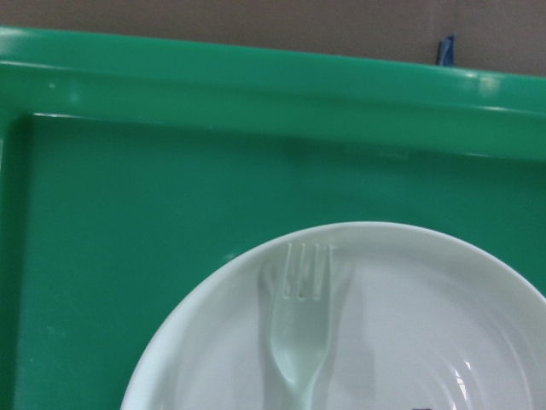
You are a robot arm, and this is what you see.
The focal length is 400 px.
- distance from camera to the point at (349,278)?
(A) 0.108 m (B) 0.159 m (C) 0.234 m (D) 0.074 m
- (B)
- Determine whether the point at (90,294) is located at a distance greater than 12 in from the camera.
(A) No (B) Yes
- (A)
